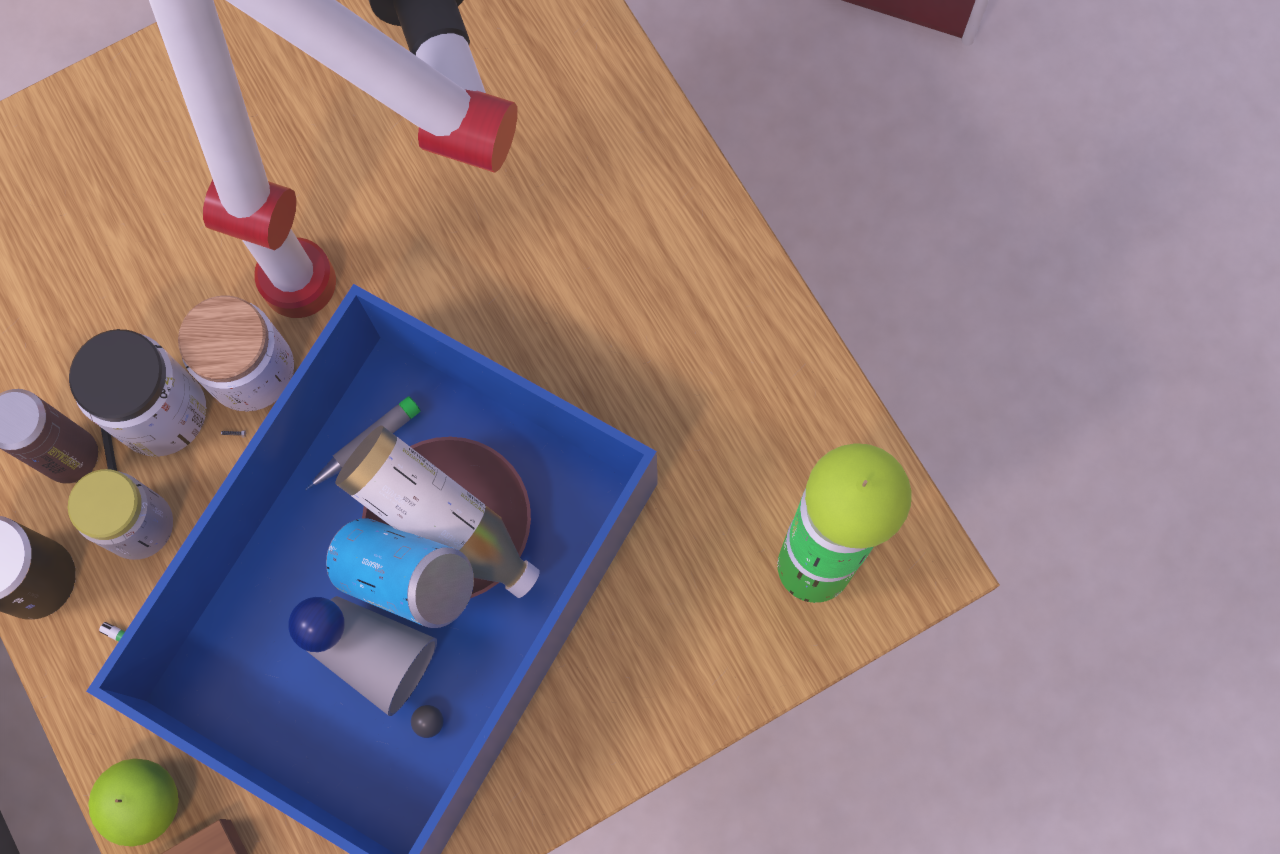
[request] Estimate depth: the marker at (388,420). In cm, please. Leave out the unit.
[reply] 142
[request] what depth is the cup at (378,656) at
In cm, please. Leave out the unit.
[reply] 131
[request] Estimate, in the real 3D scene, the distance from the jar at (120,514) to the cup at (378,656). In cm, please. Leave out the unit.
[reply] 25
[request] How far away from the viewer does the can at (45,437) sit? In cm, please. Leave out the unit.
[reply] 132
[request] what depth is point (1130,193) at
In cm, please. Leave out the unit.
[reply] 218
